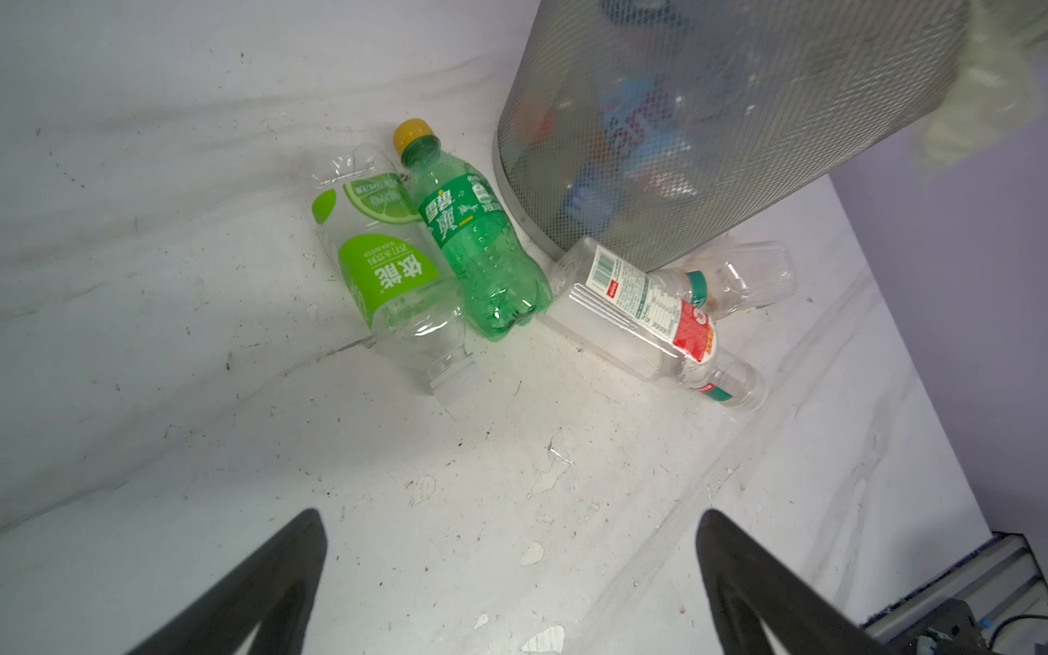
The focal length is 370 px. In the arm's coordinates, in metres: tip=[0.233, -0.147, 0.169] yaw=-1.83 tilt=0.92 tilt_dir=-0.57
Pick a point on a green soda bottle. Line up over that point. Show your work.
Green soda bottle: at (482, 250)
Spot straight below the gripper: (416, 508)
Error right in the image ≈ 0.020 m
Error up in the image ≈ 0.146 m
Image right, in the arm's axes = (cos(yaw), sin(yaw)) = (cos(-1.83), sin(-1.83)) = (-0.256, -0.967)
Image up, in the arm's axes = (-sin(yaw), cos(yaw)) = (0.967, -0.256)
Move = error right · image right + error up · image up = 0.020 · (-0.256, -0.967) + 0.146 · (0.967, -0.256) = (0.136, -0.057) m
Target = tip + move = (0.233, -0.147) + (0.136, -0.057) = (0.369, -0.204) m
Length of the move = √(0.136² + (-0.057)²) = 0.147 m
Lined up to begin with (within 0.02 m)? 0.147 ≥ 0.02, so no
